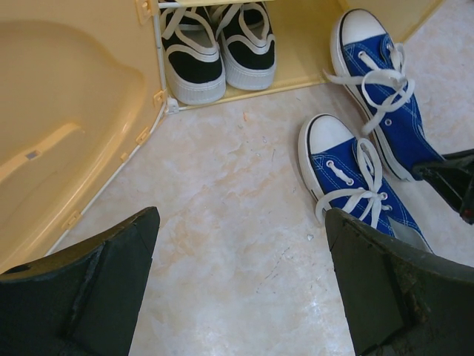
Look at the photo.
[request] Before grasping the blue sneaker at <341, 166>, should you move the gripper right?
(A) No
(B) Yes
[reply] B
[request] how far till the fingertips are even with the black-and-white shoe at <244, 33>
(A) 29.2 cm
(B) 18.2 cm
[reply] A
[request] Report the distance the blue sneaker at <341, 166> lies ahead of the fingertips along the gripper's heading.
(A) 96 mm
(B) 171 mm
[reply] B
